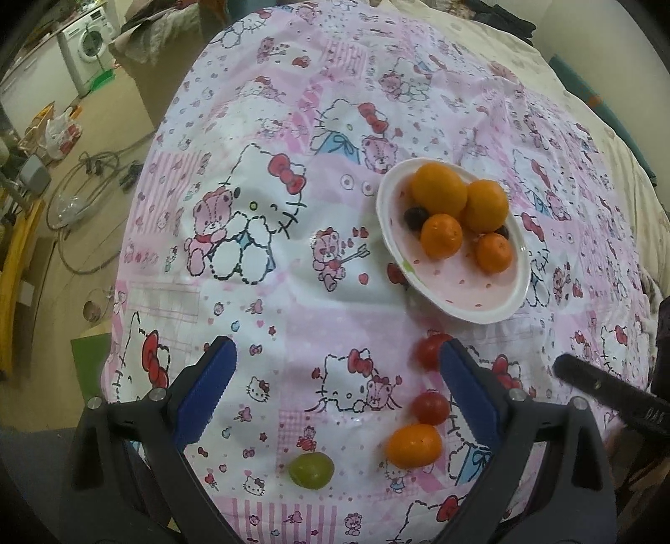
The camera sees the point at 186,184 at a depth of 23 cm.
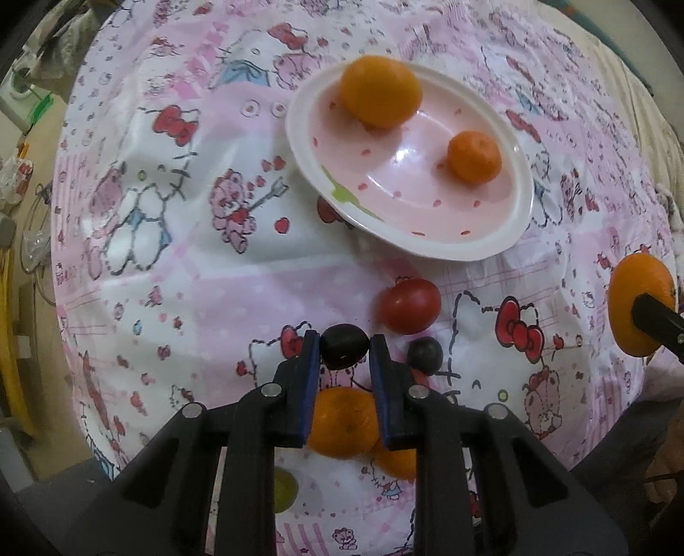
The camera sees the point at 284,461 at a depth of 13 cm.
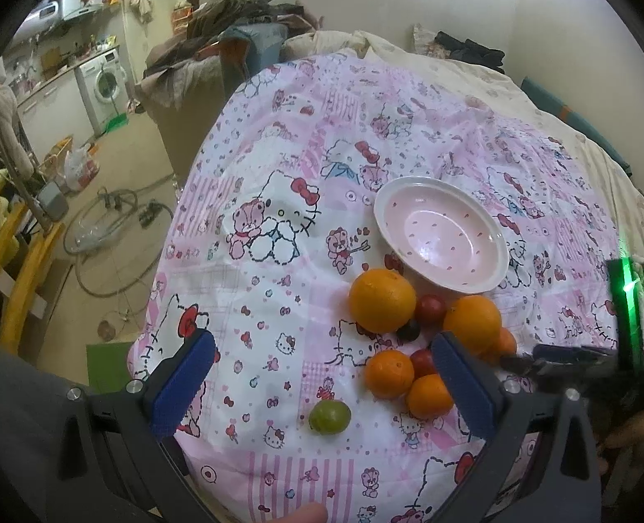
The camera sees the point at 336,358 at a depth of 21 cm.
